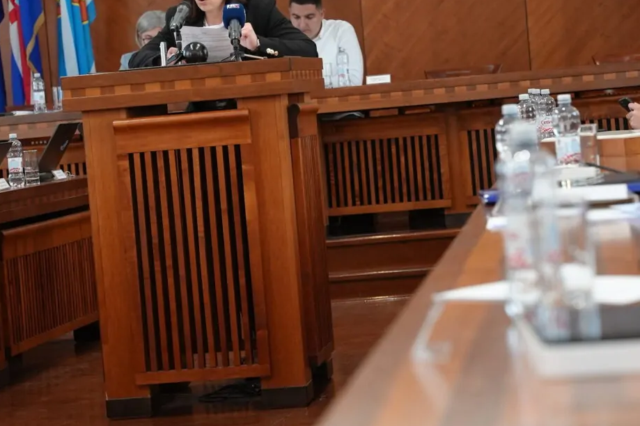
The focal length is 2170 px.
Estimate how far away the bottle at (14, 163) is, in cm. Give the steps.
Endpoints: (13, 132), (17, 188)
Real size ~ 22.6 cm
Size in the image = sqrt((17 - 13)**2 + (188 - 132)**2) = 56 px
Distance from the camera = focal length * real size / size in the image = 2170 * 22.6 / 56 = 875.8 cm
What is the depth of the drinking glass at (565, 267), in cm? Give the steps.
Endpoints: (557, 191), (568, 341)
Real size ~ 15.0 cm
Size in the image = sqrt((568 - 557)**2 + (341 - 191)**2) = 150 px
Distance from the camera = focal length * real size / size in the image = 2170 * 15.0 / 150 = 217.0 cm
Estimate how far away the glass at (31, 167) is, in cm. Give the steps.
Endpoints: (29, 149), (32, 185)
Real size ~ 14.8 cm
Size in the image = sqrt((32 - 29)**2 + (185 - 149)**2) = 36 px
Distance from the camera = focal length * real size / size in the image = 2170 * 14.8 / 36 = 892.1 cm
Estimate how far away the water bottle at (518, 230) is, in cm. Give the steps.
Endpoints: (519, 119), (519, 315)
Real size ~ 21.7 cm
Size in the image = 315 - 119 = 196 px
Distance from the camera = focal length * real size / size in the image = 2170 * 21.7 / 196 = 240.2 cm
